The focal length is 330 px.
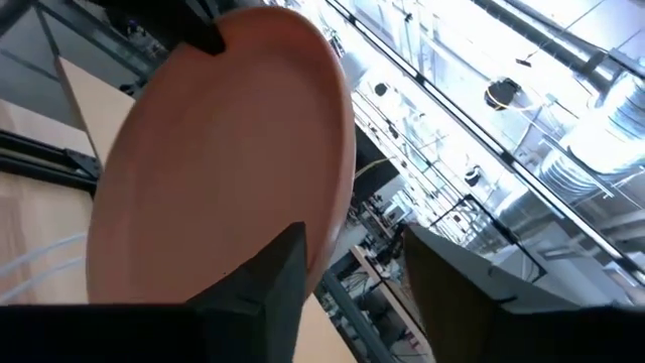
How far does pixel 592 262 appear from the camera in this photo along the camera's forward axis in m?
3.784

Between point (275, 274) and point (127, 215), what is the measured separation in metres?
0.161

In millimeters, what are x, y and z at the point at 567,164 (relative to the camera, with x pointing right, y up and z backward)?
(2446, 171, -3276)

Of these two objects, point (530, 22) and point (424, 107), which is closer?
point (530, 22)

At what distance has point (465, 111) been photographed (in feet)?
13.081

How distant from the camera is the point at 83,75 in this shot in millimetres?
902

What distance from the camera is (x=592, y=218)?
3488 millimetres

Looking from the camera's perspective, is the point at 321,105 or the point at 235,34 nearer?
the point at 321,105

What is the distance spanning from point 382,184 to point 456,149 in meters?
1.909

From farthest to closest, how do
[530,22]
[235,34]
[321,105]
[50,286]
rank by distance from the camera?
[530,22] > [50,286] > [235,34] > [321,105]

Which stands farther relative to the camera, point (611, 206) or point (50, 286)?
point (611, 206)

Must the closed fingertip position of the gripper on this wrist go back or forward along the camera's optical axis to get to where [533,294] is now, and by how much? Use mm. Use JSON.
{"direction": "back", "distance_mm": 47}

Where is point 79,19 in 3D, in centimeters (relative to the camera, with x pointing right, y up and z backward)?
(-178.6, 116.6, -232.0)

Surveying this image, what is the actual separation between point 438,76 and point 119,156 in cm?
430.9

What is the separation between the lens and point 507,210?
4090 mm

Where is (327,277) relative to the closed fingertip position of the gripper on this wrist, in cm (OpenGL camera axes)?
(-1.0, -73.0, -243.2)

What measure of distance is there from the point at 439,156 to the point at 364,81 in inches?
60.59

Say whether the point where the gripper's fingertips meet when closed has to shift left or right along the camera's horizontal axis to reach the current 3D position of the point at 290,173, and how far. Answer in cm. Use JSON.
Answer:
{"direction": "left", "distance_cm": 2.7}

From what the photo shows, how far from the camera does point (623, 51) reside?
8.107ft

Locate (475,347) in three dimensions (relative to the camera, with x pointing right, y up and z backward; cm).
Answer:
(3.0, -3.3, -6.5)

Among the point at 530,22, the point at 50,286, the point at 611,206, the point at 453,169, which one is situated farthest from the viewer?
the point at 453,169

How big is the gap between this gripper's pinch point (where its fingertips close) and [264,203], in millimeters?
57

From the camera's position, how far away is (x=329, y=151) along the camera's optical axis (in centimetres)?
13.8

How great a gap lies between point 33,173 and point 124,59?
263.9cm

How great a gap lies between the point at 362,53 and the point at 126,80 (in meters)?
3.049

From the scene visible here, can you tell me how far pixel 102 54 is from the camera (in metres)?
2.561

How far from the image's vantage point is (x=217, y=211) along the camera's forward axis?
0.535ft
